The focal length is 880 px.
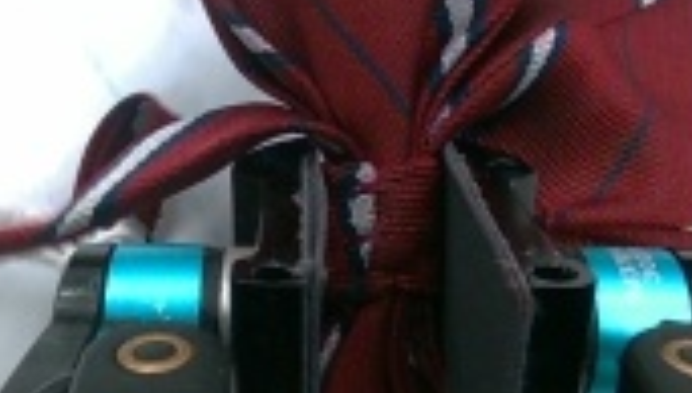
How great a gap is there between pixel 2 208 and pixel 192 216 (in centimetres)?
4.8

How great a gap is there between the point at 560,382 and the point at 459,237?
1.7 centimetres

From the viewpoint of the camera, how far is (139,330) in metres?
0.072

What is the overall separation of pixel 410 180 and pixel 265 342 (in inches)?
0.91

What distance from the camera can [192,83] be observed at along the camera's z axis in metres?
0.153

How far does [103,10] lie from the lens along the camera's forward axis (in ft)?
0.513

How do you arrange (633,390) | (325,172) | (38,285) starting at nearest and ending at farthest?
(633,390) → (325,172) → (38,285)

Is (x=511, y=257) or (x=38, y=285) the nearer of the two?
(x=511, y=257)

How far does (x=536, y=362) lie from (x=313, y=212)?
0.97 inches

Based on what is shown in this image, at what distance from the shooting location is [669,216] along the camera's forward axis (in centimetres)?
9.9

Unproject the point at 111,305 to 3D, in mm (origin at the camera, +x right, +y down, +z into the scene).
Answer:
(-22, 10, 82)

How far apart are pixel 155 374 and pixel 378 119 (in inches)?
1.34

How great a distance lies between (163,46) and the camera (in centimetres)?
15.5

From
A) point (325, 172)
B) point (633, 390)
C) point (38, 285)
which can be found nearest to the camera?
point (633, 390)

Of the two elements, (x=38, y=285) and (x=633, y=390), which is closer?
(x=633, y=390)

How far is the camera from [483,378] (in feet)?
0.268

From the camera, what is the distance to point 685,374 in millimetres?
70

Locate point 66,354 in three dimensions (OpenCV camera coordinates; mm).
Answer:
(-25, 14, 76)

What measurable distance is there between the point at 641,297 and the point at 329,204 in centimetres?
3.1

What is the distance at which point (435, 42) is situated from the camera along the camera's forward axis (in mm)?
86

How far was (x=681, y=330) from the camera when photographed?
0.075m

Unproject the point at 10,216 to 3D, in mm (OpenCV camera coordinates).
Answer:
(-57, 3, 145)
